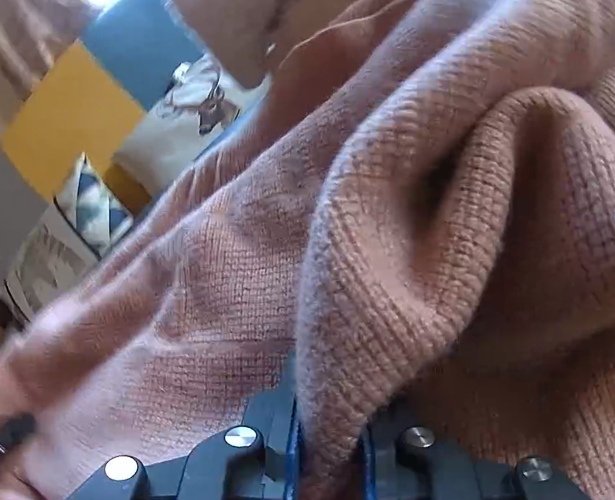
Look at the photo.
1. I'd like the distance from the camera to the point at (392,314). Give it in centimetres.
7.6 centimetres
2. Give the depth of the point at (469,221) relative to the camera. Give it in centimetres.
7.8 centimetres
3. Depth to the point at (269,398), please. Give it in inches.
3.7 inches
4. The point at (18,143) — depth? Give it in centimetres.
87.4 centimetres
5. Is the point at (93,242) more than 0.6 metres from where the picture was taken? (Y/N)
Y
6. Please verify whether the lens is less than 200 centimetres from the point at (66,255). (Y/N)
Y
